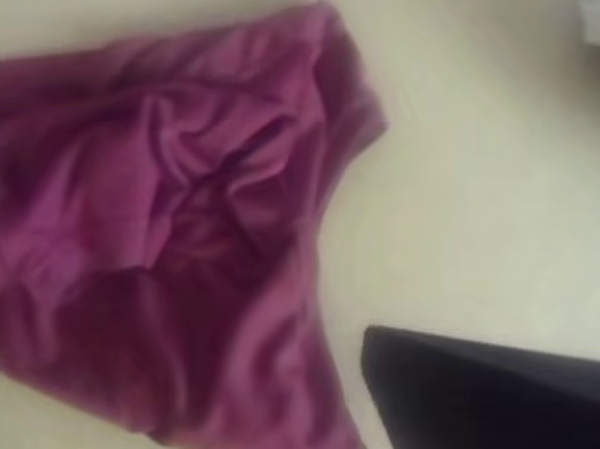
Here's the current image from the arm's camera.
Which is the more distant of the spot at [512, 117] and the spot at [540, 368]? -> spot at [512, 117]
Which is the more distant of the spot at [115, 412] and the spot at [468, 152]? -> spot at [468, 152]
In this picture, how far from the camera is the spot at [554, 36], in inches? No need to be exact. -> 14
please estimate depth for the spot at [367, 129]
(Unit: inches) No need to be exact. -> 13
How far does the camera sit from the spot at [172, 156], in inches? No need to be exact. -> 13
